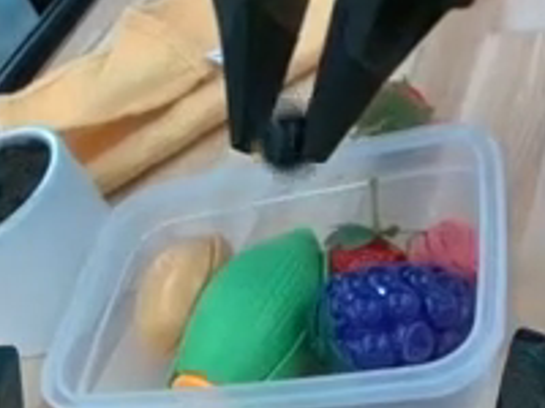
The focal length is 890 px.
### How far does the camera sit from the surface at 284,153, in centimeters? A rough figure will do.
31 centimeters

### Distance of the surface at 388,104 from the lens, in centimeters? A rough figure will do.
42 centimeters

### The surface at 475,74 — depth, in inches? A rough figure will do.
18 inches

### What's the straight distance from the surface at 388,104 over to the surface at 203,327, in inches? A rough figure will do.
6 inches

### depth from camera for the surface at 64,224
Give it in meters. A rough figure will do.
0.40 meters

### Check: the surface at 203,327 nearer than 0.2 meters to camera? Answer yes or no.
no

